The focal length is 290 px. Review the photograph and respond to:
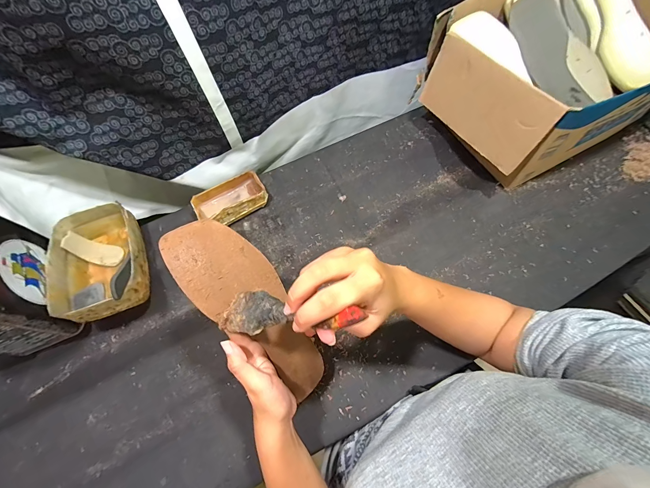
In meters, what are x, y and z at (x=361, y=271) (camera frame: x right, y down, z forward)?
(0.027, 0.020, 0.221)

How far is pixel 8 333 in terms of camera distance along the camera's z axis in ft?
1.299

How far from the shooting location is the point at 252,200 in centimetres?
52.4

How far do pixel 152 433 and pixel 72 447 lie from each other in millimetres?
107

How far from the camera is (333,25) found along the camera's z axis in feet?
2.022

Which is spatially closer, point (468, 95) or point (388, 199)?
point (468, 95)

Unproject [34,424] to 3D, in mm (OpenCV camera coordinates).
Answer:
(-426, 264, 430)

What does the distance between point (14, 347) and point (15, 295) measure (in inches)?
4.25

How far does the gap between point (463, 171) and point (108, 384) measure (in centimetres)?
73.1

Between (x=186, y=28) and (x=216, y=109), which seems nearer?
(x=186, y=28)

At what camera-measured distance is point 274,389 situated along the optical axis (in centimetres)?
28.6

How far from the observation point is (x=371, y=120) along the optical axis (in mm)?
901

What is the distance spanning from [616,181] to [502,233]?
24.8 centimetres

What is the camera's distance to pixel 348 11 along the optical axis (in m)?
0.609

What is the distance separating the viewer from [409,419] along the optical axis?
28.4cm

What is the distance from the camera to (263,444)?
11.48 inches

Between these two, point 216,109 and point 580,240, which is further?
point 216,109

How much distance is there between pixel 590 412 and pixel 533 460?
5.0 cm

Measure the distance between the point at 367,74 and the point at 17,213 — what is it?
81.1 centimetres

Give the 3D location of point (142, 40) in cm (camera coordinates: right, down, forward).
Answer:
(-27.6, -30.8, 44.3)

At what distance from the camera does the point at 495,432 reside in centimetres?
21.6
